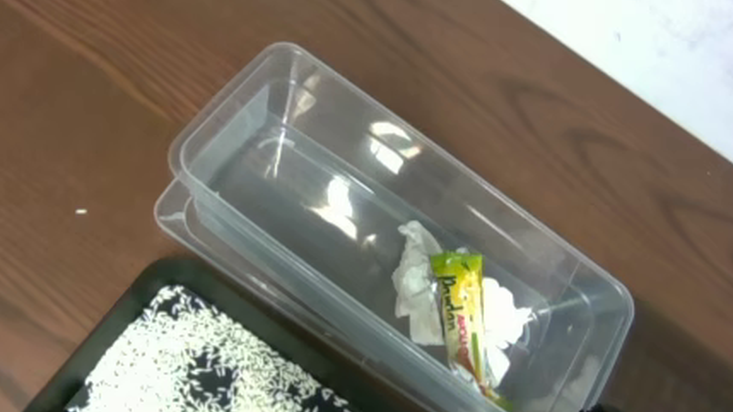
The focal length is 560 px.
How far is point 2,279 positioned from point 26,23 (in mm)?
232

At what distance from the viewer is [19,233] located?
0.40 m

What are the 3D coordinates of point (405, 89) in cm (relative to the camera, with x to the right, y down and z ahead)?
(3.7, -11.2, 55.4)

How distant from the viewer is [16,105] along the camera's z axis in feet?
1.44

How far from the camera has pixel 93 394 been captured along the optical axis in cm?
36.7

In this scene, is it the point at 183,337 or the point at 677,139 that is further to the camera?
the point at 677,139

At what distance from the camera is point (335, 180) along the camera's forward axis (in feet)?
1.59

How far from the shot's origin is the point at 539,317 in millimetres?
454

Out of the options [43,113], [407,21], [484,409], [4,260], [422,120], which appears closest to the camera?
[484,409]

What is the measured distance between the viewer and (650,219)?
573 mm

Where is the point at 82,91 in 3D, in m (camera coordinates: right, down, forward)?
(-0.241, -0.097, 0.460)

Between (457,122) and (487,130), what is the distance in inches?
1.29

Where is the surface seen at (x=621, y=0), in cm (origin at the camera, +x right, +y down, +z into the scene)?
(24.8, -20.0, 57.4)

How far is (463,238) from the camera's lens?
0.46m

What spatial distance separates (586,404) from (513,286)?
0.11m

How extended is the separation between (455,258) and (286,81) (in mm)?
186

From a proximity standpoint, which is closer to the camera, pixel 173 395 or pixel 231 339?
pixel 173 395

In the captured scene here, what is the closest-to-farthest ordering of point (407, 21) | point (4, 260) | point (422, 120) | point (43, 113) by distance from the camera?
point (4, 260) < point (43, 113) < point (422, 120) < point (407, 21)

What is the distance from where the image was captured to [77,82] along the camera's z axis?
0.46 meters

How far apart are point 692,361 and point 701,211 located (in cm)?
16.5

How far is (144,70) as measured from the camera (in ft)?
1.59

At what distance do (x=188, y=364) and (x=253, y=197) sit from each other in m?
0.14

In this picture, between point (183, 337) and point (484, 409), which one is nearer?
point (484, 409)
